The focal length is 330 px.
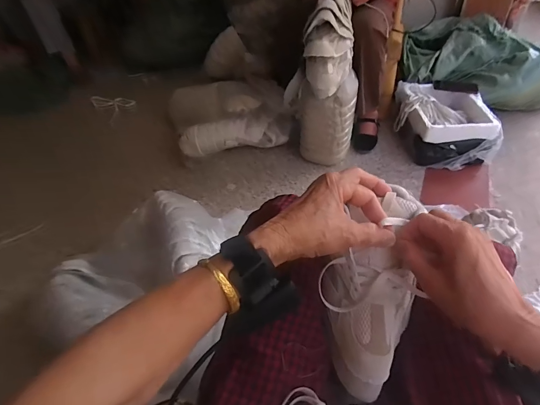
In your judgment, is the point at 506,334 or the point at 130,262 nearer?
the point at 506,334

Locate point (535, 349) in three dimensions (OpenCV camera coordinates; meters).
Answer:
(0.201, 0.111, 0.234)

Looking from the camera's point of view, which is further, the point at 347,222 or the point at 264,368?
the point at 264,368

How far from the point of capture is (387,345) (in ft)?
1.07

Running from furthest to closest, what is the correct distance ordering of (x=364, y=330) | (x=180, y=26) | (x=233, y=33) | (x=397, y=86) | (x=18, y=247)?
(x=180, y=26) → (x=233, y=33) → (x=397, y=86) → (x=18, y=247) → (x=364, y=330)

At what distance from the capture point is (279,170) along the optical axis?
122.3 cm

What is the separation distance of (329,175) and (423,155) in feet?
3.15

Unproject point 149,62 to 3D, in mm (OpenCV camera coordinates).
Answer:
(-651, -760, 1828)

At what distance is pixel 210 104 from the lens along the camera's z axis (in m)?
1.35

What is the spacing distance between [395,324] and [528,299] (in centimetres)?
72.0

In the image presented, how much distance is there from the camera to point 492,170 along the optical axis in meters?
1.10

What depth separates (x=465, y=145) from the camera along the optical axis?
1.10 meters

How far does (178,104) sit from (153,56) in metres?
0.68

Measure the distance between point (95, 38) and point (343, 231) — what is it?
226.8 centimetres

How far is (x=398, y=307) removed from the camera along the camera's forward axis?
349 mm

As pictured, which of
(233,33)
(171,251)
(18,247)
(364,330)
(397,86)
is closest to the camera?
(364,330)

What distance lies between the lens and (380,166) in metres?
1.21

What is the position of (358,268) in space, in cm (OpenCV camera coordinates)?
(9.7, 7.2, 35.0)

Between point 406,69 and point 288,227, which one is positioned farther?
point 406,69

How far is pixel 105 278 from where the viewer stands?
34.08 inches

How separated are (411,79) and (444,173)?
45.9cm

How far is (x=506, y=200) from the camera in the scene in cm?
99.5

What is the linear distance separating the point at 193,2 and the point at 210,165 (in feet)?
3.47
